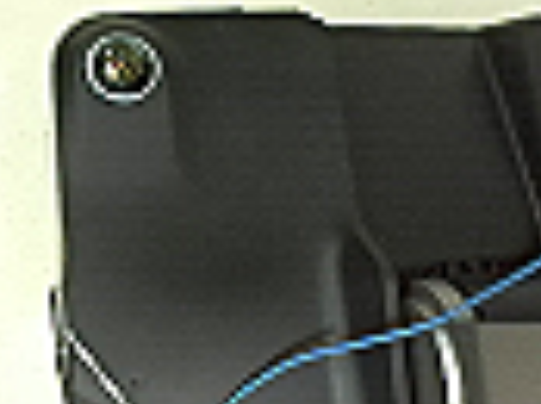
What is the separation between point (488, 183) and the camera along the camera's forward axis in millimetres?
518

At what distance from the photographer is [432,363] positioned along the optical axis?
0.364 meters

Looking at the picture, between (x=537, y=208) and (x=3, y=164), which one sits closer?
(x=537, y=208)

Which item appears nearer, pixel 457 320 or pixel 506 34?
pixel 457 320

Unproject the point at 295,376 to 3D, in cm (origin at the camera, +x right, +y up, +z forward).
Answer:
(1.7, -12.1, 38.7)

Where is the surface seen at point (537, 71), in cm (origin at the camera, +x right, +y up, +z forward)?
(25.3, 12.4, 52.8)

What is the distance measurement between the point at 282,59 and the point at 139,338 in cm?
24.4

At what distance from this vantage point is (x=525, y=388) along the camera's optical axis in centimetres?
29.8

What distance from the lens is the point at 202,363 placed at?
393 mm

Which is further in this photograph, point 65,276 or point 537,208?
point 537,208

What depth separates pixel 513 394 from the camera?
305mm

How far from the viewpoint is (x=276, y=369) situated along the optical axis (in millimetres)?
389

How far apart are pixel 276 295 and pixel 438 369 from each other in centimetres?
12.3

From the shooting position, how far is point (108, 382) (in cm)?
38.8

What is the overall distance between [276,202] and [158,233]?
0.090m

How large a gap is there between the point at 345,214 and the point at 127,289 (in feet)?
0.553

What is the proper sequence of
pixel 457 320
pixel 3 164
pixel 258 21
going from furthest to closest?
pixel 3 164 > pixel 258 21 > pixel 457 320

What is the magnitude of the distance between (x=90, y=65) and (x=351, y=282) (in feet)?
0.832

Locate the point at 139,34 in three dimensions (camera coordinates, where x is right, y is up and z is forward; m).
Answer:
(-0.100, 0.129, 0.444)

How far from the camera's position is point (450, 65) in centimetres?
54.9

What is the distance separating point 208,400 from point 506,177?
34.0 cm

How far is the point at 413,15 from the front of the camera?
811mm

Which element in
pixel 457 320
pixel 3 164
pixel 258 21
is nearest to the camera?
pixel 457 320
